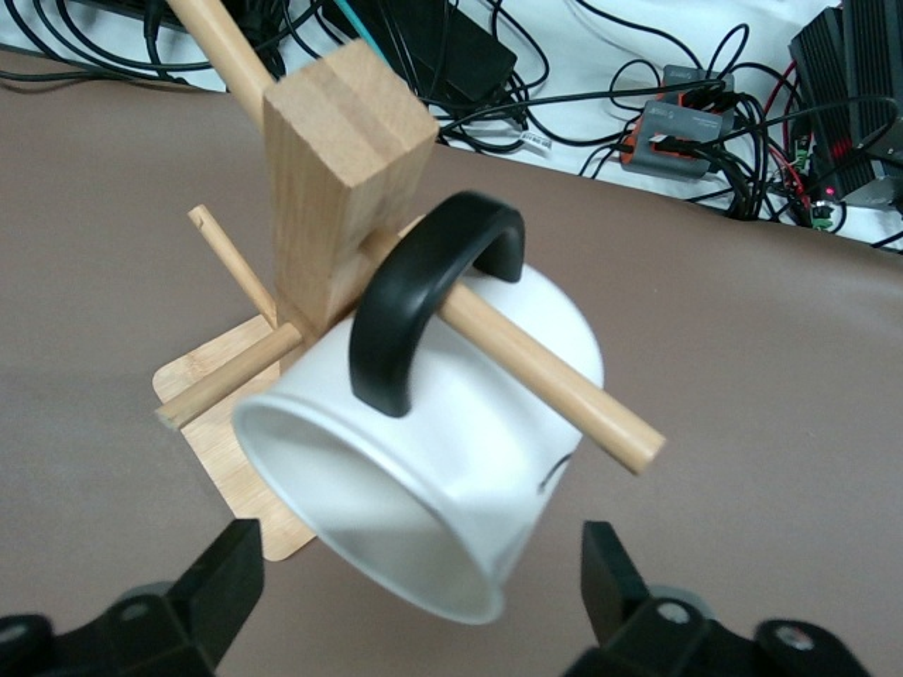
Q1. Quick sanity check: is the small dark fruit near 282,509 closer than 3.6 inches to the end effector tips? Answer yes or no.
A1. not visible

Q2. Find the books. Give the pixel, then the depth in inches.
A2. not in frame

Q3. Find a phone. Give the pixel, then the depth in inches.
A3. not in this picture

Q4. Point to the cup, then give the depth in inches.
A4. 438,466, 5.5 inches

